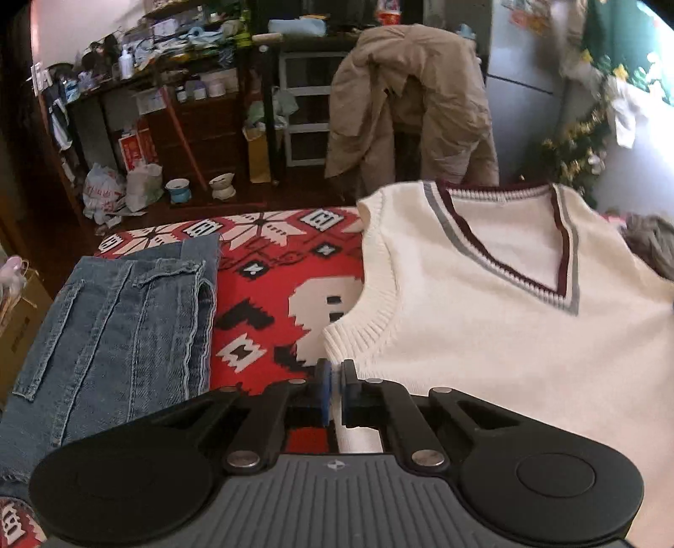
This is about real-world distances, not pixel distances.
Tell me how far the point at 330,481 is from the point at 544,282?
0.933ft

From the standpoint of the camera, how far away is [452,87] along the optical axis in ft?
2.23

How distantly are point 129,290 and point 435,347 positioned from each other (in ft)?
0.74

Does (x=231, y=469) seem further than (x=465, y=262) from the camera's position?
No

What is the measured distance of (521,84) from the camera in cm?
102.9

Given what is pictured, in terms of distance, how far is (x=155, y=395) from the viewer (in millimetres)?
144

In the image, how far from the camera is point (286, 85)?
4.387ft

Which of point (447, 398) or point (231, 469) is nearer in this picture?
point (231, 469)

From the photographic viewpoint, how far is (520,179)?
1363 millimetres

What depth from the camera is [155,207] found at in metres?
1.42

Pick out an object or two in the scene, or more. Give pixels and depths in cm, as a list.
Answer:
- cream sleeveless V-neck vest [485, 337]: 20.6 cm
- red patterned cover [261, 304]: 23.7 cm
- beige jacket [409, 97]: 78.6 cm

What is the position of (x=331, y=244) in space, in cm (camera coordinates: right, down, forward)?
(-0.5, -4.7, 29.3)

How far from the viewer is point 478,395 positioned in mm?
174

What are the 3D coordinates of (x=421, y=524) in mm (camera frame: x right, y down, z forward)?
(14, 39, 41)

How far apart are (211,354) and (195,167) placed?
4.737 ft

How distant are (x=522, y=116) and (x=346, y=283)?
1.52 m

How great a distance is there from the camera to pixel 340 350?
0.19m

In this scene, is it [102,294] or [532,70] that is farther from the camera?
[532,70]
